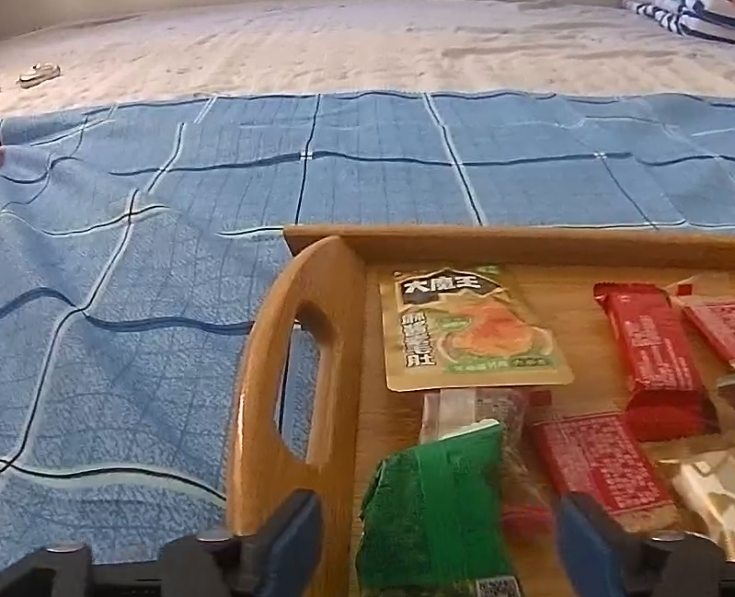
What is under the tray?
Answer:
A blue cloth with crossing lines
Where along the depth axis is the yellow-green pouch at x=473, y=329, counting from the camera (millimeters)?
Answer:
274 mm, roughly.
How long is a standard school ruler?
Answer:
About 30 centimetres
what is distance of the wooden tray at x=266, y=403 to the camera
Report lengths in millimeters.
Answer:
That's 212 mm.
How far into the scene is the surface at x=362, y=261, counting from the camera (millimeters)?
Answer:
The camera is 344 mm from the surface at x=362, y=261.
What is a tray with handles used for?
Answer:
It is used for carrying food, drinks or other small items.
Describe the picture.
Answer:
A wooden tray holding several colourful packets sits on blue patterned fabric, with two dark gripper fingers at the bottom edge.
